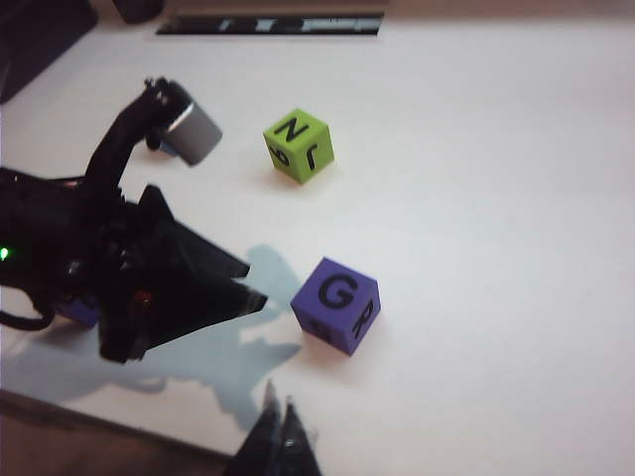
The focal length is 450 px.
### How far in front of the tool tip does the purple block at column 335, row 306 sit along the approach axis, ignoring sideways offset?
About 0.204 meters

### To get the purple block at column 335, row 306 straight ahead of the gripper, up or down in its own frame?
Down

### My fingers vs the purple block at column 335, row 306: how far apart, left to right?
0.014 meters to the right

